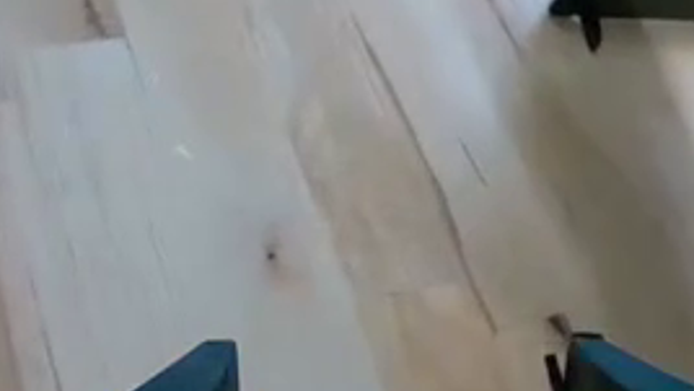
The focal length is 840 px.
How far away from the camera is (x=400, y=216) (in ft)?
0.95

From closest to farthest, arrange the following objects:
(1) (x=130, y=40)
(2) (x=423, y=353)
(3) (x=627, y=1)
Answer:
(2) (x=423, y=353) < (1) (x=130, y=40) < (3) (x=627, y=1)

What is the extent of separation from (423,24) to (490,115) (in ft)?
0.15

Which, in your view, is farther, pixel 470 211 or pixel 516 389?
pixel 470 211

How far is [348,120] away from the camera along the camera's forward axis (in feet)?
1.00

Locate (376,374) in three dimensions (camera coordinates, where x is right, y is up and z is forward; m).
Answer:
(0.009, -0.055, 0.257)

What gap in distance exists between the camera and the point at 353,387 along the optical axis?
0.830ft

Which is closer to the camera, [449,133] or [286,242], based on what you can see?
[286,242]

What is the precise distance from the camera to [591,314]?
29.4 centimetres

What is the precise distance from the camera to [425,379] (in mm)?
262

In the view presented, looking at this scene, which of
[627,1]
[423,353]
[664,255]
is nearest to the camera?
[423,353]

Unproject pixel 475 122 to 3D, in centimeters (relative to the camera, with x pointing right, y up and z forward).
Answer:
(4.9, 2.7, 32.2)

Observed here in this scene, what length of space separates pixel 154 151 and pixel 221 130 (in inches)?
0.98

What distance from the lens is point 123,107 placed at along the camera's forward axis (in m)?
0.28

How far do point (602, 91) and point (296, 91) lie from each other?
134mm

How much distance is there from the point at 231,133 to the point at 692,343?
0.591 feet

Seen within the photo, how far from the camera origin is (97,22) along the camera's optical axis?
0.953 feet

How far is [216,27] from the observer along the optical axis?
0.31m

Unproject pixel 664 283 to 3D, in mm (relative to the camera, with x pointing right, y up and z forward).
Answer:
(117, -33, 311)

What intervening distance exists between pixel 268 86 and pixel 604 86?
146 millimetres

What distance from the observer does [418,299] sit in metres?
0.28

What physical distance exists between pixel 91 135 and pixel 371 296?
0.340 ft

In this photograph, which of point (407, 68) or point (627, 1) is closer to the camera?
point (407, 68)
